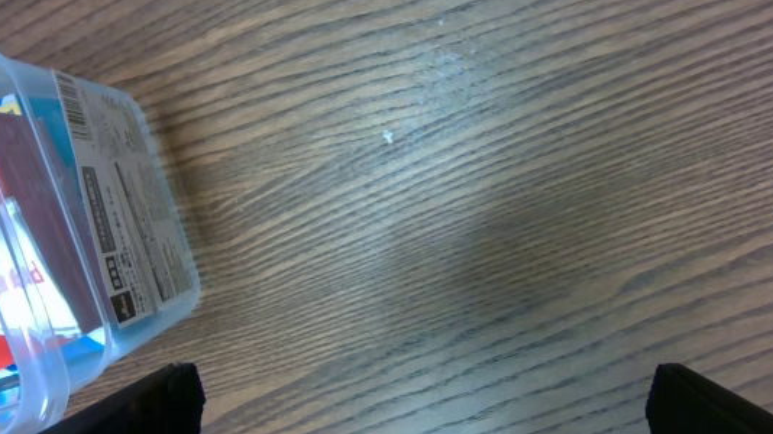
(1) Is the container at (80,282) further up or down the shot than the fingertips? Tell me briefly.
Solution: The container at (80,282) is further up in the shot.
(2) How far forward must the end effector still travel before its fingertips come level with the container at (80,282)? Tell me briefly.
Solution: Around 59 millimetres to go.
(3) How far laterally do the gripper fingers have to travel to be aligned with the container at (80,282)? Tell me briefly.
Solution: Looks like 113 millimetres to the left.
